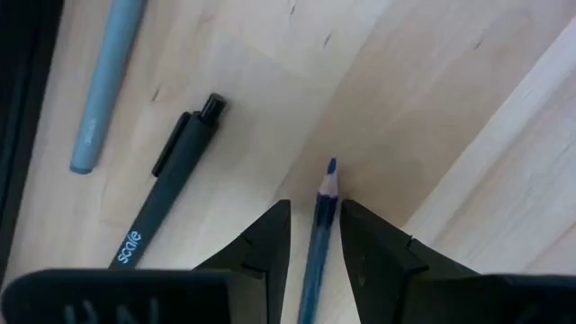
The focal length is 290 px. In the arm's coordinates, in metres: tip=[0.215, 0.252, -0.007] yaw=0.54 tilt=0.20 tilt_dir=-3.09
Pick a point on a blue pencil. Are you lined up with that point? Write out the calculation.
Blue pencil: at (321, 220)
Where the gripper would land: (317, 215)
Gap right in the image: about 0.001 m
Gap up in the image: about -0.002 m
Image right, in the arm's axes = (cos(yaw), sin(yaw)) = (cos(0.54), sin(0.54)) = (0.858, 0.514)
Image up, in the arm's axes = (-sin(yaw), cos(yaw)) = (-0.514, 0.858)
Move = gap right * image right + gap up * image up = 0.001 * (0.858, 0.514) + (-0.002) * (-0.514, 0.858) = (0.002, -0.001) m
Goal = tip + move = (0.215, 0.252) + (0.002, -0.001) = (0.217, 0.251) m
Length of the move = sqrt(0.002^2 + (-0.001)^2) = 0.002 m
Lined up (within 0.02 m)? 0.002 < 0.02, so yes
